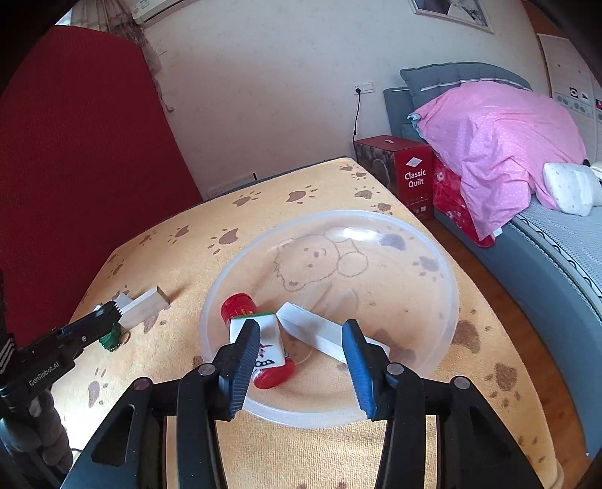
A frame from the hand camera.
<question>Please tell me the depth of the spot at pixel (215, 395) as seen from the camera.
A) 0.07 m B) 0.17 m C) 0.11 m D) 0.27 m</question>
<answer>A</answer>
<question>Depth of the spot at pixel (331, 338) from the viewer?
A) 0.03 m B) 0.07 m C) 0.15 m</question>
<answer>C</answer>
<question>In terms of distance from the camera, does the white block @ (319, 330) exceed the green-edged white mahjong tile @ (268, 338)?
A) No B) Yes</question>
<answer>B</answer>
